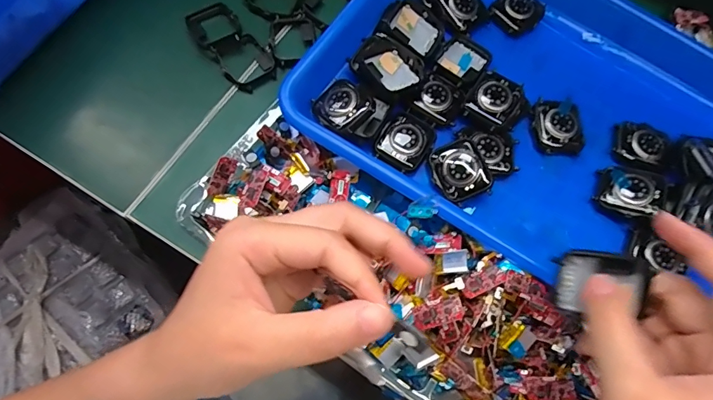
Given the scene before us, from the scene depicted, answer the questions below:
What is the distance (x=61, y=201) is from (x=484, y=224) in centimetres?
98.7

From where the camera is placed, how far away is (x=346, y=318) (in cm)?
16.5

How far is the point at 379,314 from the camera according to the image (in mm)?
167

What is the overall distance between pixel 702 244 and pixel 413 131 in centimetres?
17.9

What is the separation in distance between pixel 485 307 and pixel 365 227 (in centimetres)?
11.3

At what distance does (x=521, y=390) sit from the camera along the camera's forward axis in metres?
0.27

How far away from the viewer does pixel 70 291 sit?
82.8cm

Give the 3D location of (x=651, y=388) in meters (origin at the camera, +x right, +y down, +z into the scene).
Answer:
(0.125, 0.080, 0.182)

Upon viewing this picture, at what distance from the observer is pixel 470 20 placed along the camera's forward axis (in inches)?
13.74

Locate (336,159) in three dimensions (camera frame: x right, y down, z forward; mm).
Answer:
(-14, -29, 312)

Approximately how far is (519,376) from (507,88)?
0.20 meters

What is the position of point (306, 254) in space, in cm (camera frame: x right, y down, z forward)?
(-2.1, 2.2, 17.9)

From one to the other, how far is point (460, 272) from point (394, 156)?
0.09m

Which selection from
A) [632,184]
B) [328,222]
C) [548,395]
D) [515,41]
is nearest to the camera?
[328,222]

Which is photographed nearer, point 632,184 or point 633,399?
point 633,399

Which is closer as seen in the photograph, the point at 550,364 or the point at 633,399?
the point at 633,399

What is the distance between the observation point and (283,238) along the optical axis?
18.0 cm

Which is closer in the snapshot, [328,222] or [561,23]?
[328,222]

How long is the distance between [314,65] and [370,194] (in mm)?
103

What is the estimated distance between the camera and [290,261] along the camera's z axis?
0.18m

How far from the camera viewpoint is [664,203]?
0.30 meters

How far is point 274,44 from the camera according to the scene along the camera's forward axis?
35.6cm

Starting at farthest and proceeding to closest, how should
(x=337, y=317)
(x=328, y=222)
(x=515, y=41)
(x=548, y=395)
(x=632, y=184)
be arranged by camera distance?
(x=515, y=41) → (x=632, y=184) → (x=548, y=395) → (x=328, y=222) → (x=337, y=317)
